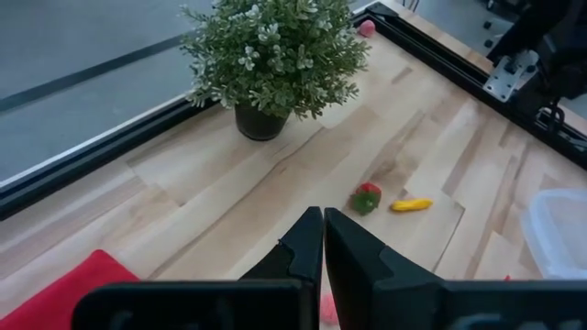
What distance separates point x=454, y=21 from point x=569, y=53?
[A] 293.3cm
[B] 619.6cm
[A] 293.3cm
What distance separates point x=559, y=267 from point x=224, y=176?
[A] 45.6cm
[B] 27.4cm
[A] 45.6cm
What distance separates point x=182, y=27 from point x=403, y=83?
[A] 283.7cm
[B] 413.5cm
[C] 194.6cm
[C] 194.6cm
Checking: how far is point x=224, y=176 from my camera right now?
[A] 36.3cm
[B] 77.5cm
[A] 36.3cm
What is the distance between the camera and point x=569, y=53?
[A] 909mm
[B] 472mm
[B] 472mm
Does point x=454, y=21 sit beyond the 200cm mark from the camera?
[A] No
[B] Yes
[B] Yes
